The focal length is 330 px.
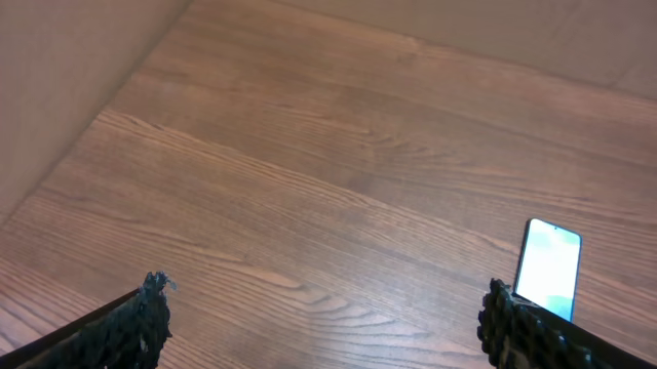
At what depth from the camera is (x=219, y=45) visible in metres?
0.674

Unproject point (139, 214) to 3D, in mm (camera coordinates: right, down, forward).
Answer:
(-295, 46, 515)

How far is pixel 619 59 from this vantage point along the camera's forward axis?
1.904 ft

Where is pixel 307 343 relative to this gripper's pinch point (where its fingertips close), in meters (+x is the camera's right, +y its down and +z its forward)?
(-0.028, 0.176, 0.343)

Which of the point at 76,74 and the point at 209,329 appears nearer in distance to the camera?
the point at 209,329

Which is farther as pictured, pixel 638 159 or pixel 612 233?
pixel 638 159

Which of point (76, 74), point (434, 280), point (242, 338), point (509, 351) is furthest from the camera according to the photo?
point (76, 74)

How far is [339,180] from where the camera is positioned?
21.26 inches

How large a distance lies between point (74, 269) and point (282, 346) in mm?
325

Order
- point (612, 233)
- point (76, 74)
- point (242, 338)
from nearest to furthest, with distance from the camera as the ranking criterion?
point (242, 338), point (612, 233), point (76, 74)

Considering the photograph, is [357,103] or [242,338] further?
[357,103]

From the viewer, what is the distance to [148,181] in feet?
1.767

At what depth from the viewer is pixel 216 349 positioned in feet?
1.428

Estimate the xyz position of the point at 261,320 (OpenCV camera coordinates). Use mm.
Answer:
(-92, 183, 451)

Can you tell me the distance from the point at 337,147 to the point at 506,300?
0.494 meters

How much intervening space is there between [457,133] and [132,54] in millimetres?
628

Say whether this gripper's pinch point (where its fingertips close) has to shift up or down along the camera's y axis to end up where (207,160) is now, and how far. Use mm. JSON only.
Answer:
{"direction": "up", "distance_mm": 75}

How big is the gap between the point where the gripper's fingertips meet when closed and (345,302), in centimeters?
38.7

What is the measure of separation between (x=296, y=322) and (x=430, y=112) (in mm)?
419

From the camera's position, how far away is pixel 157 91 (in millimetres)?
620

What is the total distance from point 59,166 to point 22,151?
0.054 metres

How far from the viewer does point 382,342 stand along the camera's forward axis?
438mm

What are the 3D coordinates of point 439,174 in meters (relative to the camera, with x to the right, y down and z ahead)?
(0.181, -0.017, 0.546)

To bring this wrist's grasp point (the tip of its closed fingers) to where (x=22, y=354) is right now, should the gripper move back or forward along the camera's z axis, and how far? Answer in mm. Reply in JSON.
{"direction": "back", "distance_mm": 37}

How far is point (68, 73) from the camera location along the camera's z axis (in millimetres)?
533

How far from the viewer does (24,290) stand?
0.467 meters

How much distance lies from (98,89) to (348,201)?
49.0cm
